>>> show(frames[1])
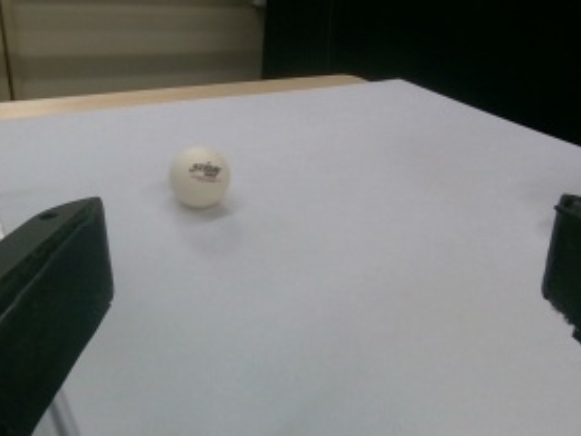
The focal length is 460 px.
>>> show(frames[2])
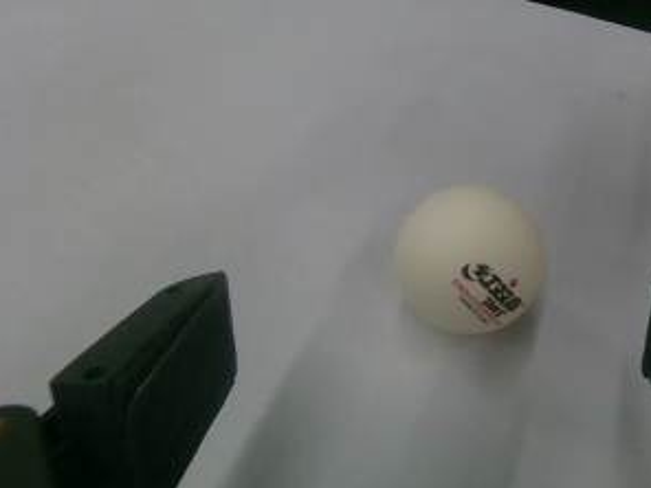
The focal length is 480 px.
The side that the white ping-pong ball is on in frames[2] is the right.
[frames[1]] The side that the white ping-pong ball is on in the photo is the left.
